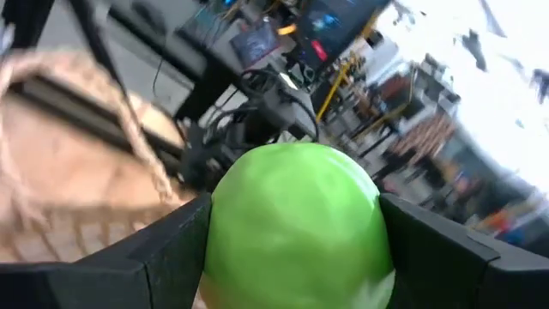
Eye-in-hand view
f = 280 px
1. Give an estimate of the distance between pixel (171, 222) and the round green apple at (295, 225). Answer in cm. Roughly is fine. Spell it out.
Four centimetres
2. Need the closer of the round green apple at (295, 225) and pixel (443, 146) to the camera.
The round green apple at (295, 225)
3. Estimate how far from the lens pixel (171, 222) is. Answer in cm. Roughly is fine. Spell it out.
Eight centimetres
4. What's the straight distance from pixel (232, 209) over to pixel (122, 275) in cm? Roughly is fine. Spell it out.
Four centimetres
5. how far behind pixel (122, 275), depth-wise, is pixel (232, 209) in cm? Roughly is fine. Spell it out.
Four centimetres
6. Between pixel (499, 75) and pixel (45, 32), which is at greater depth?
Pixel (499, 75)
